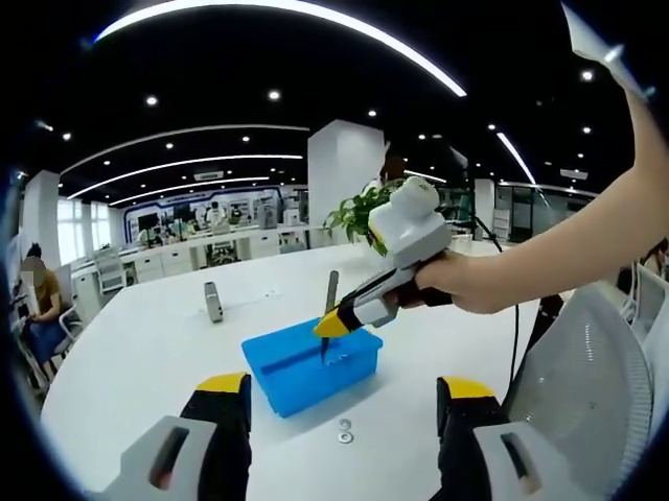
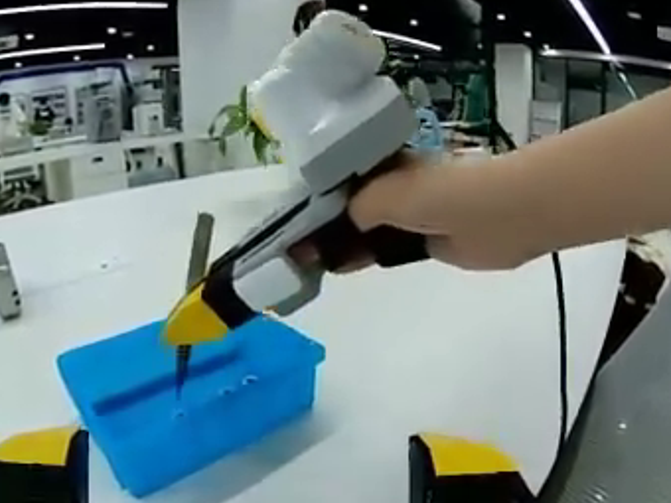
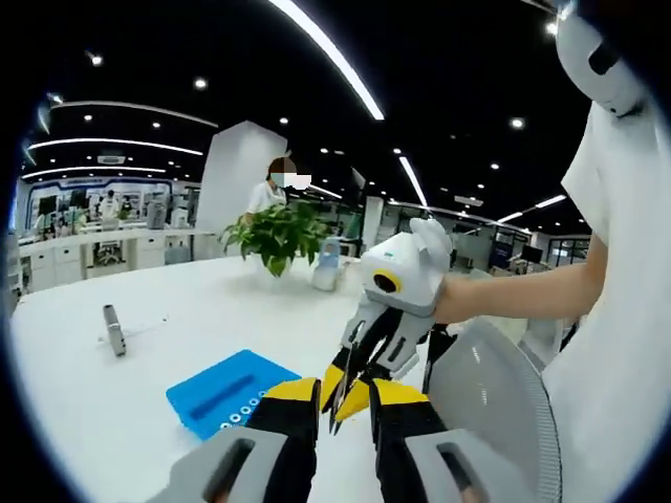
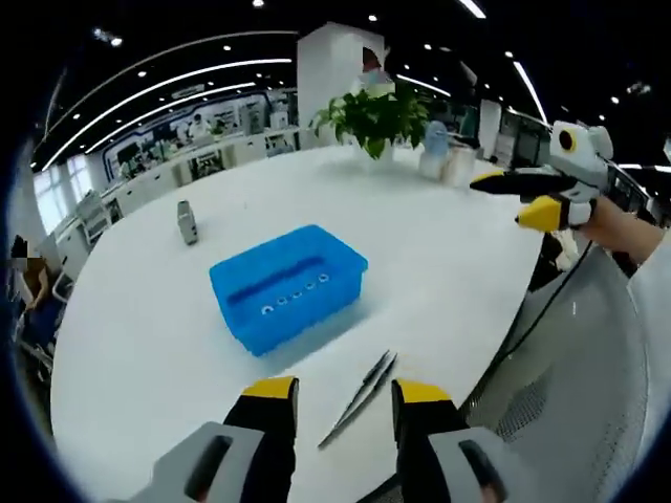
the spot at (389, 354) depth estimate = 0.7 ft
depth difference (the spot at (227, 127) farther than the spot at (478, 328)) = 11.2 ft
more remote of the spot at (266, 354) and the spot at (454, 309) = The spot at (454, 309)
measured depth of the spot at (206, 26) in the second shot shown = 9.7 ft
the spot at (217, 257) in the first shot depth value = 14.2 ft
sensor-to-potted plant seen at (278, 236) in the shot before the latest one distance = 2.2 ft
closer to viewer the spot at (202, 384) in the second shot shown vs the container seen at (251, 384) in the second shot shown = The container seen at (251, 384) in the second shot shown
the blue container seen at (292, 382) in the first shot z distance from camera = 0.7 ft
